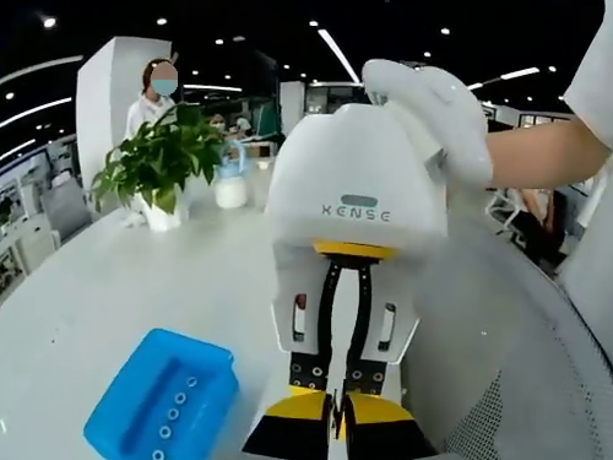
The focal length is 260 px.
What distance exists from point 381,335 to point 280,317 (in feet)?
0.189

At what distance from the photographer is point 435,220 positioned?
0.231 ft

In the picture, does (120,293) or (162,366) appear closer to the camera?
(162,366)

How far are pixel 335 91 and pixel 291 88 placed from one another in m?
0.855

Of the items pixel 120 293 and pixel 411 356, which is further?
pixel 120 293

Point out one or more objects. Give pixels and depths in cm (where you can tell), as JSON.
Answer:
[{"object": "counter", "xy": [119, 298], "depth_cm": 39.7}, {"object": "potted plant", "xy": [161, 162], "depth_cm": 52.3}, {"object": "blue container", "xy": [210, 379]}]

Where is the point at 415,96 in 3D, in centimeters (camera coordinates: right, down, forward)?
(3.2, -4.3, 6.8)

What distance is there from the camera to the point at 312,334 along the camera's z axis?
13.5 centimetres

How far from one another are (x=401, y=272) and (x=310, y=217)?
7.9cm

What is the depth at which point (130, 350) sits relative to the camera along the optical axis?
0.942ft

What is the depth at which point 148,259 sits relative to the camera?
525mm

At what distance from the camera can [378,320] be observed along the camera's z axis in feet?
0.421

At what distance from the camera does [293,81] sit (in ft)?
14.671

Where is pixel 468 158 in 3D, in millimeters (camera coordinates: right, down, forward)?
(48, -24, 66)

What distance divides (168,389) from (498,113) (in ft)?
17.556

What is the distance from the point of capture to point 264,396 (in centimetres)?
23.4

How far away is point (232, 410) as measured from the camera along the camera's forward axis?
0.711 feet

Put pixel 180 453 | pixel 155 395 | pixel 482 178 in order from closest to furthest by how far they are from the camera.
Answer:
pixel 482 178 < pixel 180 453 < pixel 155 395
